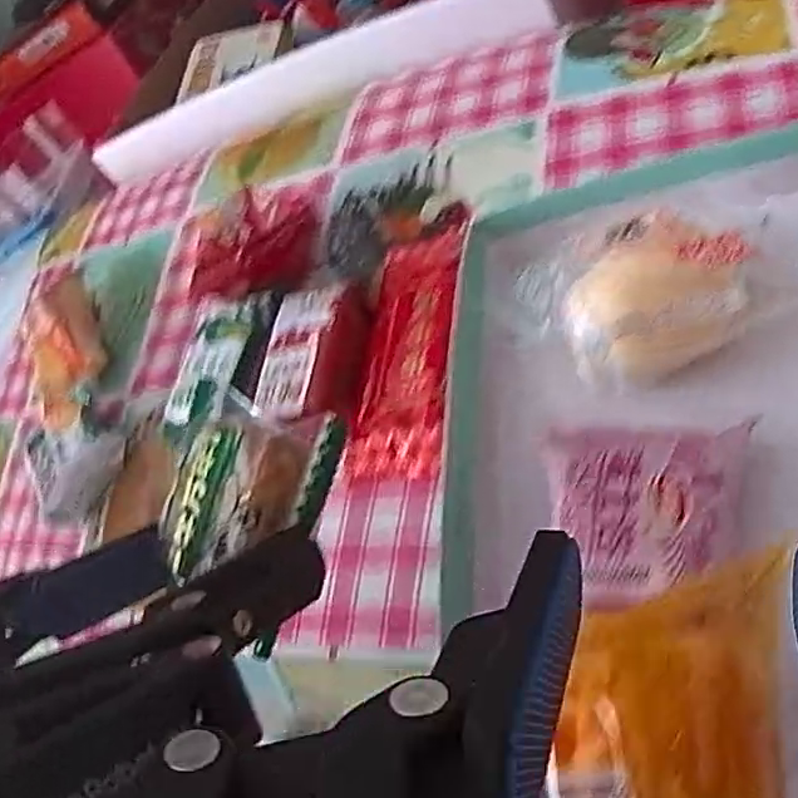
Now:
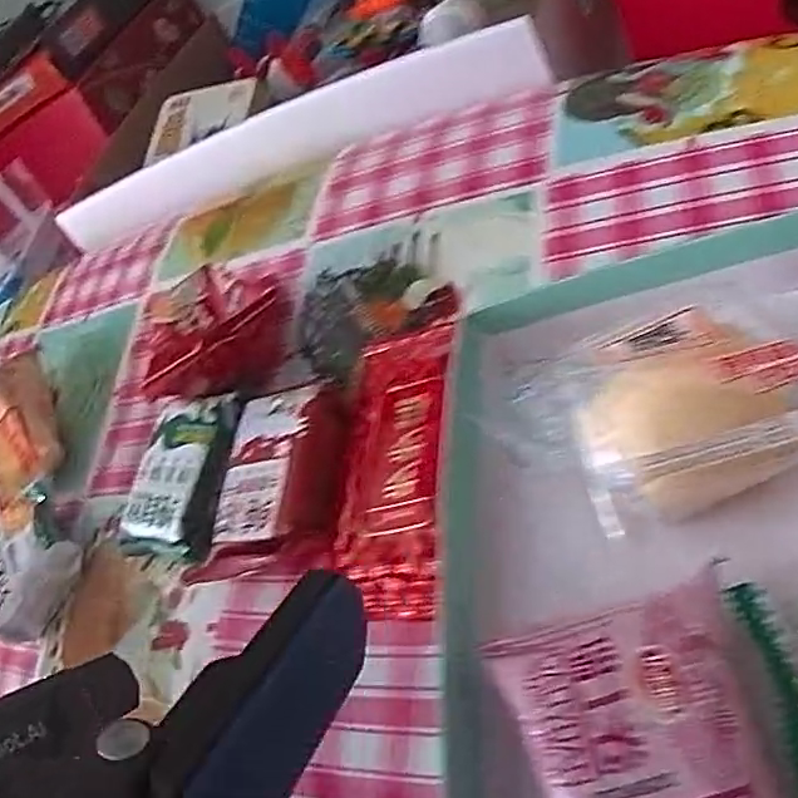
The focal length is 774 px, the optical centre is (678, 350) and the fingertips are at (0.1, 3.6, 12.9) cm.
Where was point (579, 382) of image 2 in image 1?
[564, 272]
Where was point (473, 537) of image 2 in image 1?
[474, 404]
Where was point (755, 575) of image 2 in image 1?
[705, 432]
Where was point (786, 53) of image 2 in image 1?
[761, 1]
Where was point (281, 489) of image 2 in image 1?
[311, 371]
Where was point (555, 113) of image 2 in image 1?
[556, 54]
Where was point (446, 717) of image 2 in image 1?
[443, 554]
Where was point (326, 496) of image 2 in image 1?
[351, 377]
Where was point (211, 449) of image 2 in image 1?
[248, 343]
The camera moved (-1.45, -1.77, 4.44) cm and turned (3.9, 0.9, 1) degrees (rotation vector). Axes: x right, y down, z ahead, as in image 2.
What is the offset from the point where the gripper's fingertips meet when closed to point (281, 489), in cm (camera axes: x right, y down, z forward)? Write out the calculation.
Match in image 1: (311, 371)
Lens distortion: too large to triangulate
Depth by eye ~ 23.5 cm
Right of the camera ~ -13.5 cm
Down from the camera ~ 4.7 cm
Offset = (right, down, depth) - fingertips = (-13.5, 4.7, 23.5) - (0.1, 3.6, 12.9) = (-13.6, 1.1, 10.6) cm
Would the fingertips close on that exact spot? no
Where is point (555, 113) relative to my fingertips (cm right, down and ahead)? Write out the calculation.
Match in image 1: (556, 54)
Lens distortion: too large to triangulate
Depth by eye ~ 34.2 cm
Right of the camera ~ -5.7 cm
Down from the camera ~ -10.9 cm
Offset = (right, down, depth) - fingertips = (-5.7, -10.9, 34.2) - (0.1, 3.6, 12.9) = (-5.8, -14.5, 21.3) cm
Would the fingertips close on that exact spot? no
